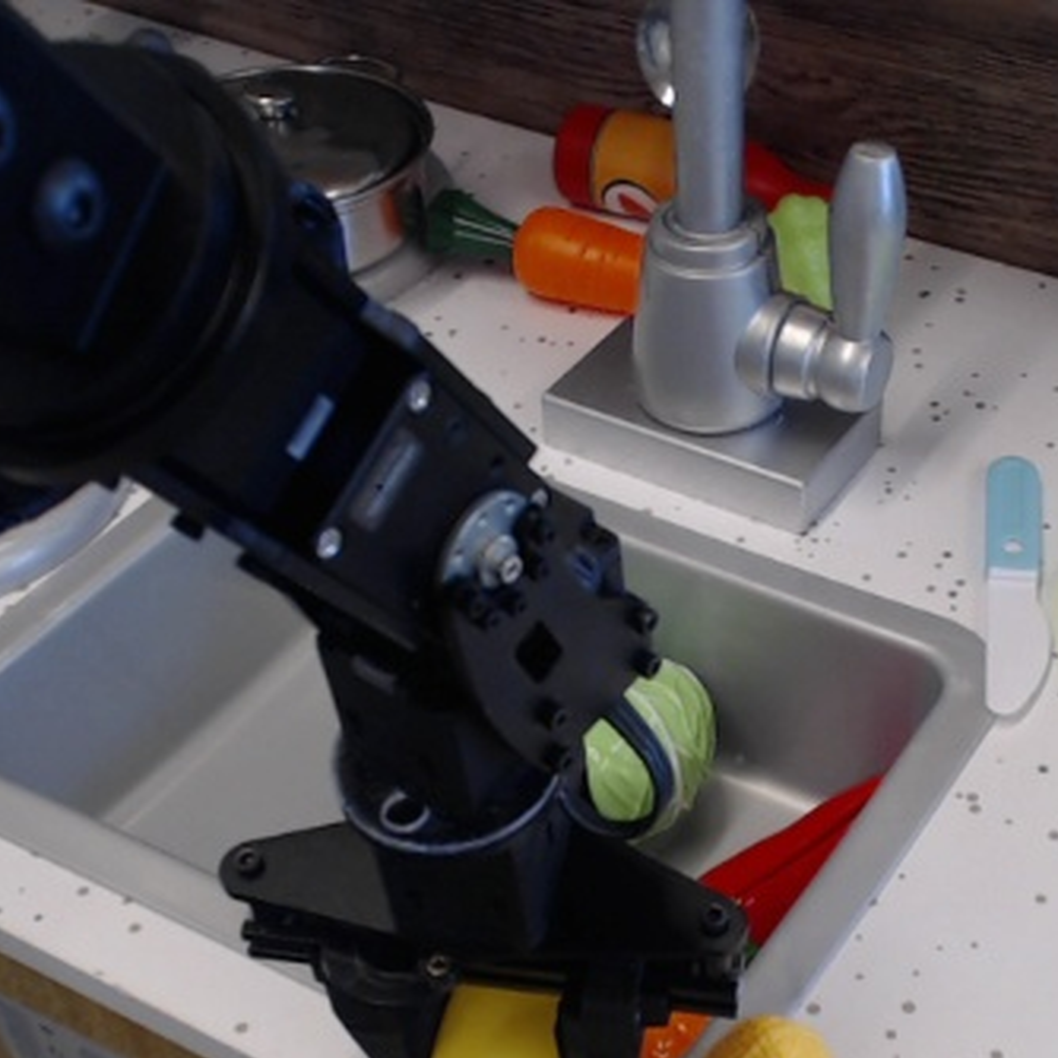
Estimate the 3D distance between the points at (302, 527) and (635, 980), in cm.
15.2
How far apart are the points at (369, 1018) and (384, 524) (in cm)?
15.7
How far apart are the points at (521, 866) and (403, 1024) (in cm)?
7.2
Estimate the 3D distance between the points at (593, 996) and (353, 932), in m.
0.049
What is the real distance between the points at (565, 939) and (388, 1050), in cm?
5.8
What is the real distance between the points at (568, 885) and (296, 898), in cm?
5.2
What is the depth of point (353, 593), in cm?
25.6
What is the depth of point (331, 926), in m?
0.376
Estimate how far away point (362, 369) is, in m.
0.246
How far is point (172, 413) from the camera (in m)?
0.201
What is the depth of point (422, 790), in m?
0.319
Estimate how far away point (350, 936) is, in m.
0.376
